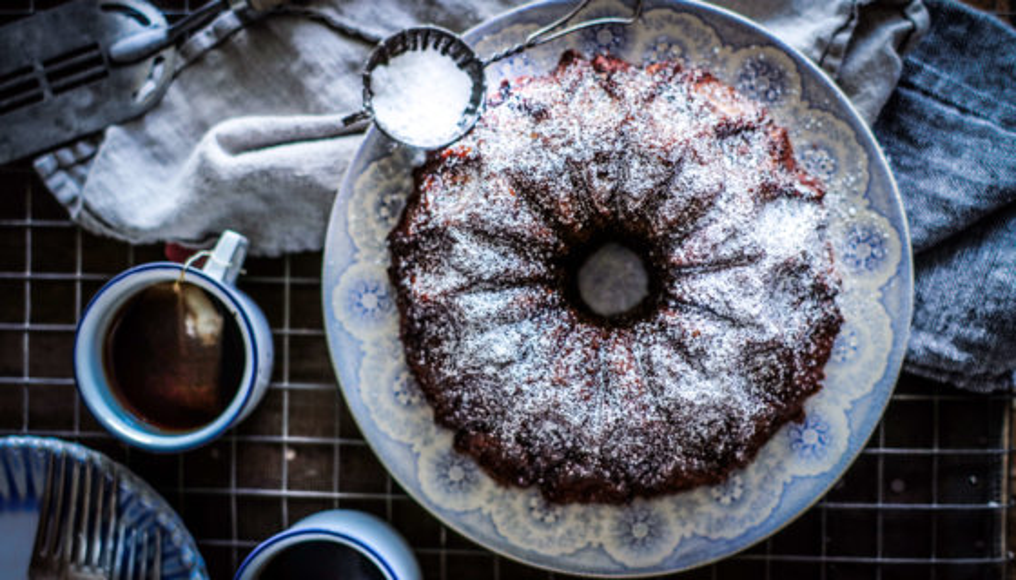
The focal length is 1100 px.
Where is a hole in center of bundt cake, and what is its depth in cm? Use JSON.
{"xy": [610, 280], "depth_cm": 58.1}
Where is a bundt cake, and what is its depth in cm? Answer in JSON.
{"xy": [654, 350], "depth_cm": 52.4}
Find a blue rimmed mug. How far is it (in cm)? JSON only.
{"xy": [234, 314], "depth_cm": 54.9}
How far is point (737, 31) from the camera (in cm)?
54.2
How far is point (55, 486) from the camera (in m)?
0.57
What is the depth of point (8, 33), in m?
0.59
